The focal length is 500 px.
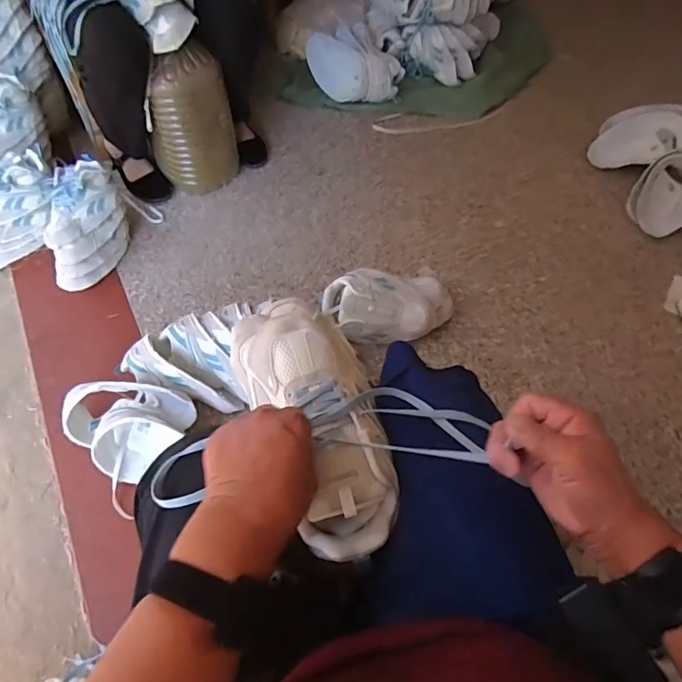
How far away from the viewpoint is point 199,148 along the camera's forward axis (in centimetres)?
114.7

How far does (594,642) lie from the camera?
328mm

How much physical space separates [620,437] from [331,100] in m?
1.16

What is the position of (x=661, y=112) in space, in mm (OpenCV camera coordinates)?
(823, -586, 1274)

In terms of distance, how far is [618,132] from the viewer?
1.31m

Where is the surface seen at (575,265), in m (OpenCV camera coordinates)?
(0.534, -0.173, 1.132)

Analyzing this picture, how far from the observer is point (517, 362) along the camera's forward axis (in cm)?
100.8

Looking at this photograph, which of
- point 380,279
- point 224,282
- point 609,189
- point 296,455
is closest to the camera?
point 296,455

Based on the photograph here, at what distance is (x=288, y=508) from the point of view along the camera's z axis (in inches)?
12.96

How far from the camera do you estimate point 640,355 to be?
1012 mm

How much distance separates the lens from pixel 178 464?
1.492 ft

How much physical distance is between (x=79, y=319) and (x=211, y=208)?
402 mm

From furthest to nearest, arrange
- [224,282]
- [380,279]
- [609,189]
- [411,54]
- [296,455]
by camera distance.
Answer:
1. [411,54]
2. [609,189]
3. [224,282]
4. [380,279]
5. [296,455]

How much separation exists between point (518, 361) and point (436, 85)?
96.6 cm

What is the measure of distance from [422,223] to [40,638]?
42.76 inches

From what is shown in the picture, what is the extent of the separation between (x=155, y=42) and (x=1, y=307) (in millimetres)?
626

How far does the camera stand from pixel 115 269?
1.10m

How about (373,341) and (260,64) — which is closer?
(373,341)

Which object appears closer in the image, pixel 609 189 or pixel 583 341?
pixel 583 341

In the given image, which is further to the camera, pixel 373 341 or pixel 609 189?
pixel 609 189

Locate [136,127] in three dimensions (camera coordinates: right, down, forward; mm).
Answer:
(-443, -462, 1072)

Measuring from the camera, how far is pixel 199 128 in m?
1.11

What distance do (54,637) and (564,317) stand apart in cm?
108.6
